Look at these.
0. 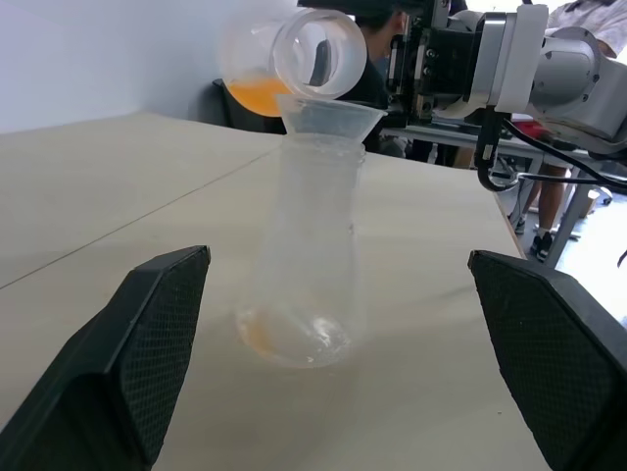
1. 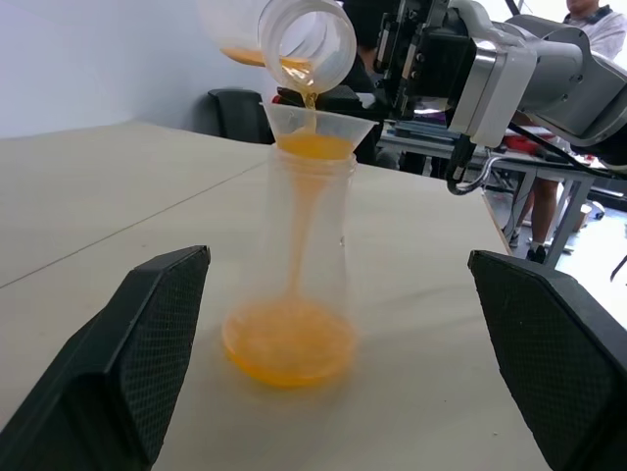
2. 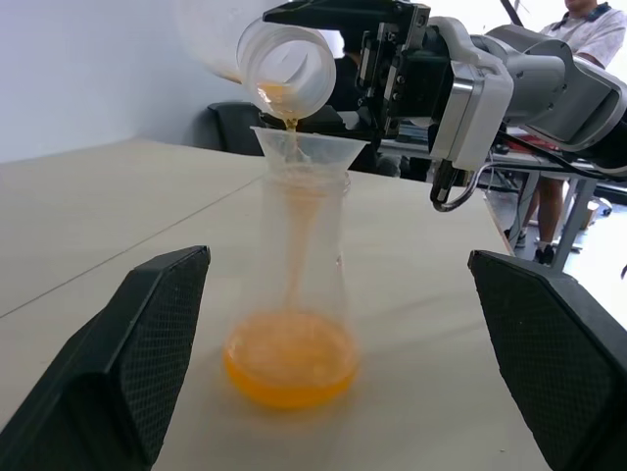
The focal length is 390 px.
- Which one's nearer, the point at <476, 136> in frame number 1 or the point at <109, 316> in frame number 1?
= point at <109, 316> in frame number 1
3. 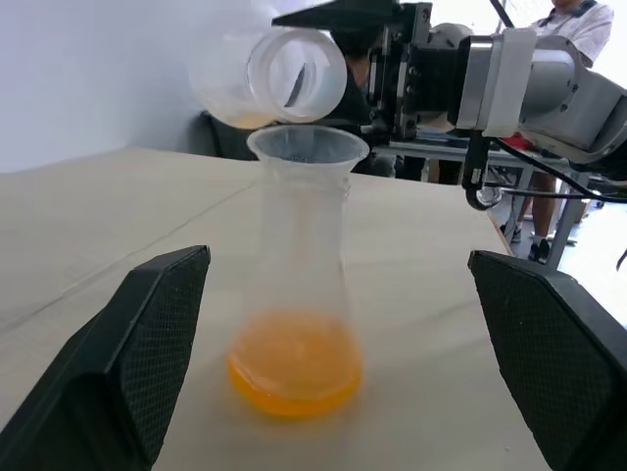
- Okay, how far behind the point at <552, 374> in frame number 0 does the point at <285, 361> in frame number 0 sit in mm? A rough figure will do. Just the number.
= 182
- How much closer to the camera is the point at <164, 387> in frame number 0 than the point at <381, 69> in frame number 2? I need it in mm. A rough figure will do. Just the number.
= 125
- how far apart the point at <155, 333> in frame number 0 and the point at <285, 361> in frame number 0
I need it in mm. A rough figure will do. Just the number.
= 193
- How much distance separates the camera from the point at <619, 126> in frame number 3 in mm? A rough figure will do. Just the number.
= 255
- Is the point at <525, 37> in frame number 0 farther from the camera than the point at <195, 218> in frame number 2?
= Nope.
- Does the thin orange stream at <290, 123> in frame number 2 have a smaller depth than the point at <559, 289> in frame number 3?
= Nope.
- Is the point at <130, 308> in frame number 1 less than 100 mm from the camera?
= Yep.
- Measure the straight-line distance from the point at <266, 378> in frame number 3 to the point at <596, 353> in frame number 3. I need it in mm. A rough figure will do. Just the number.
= 208
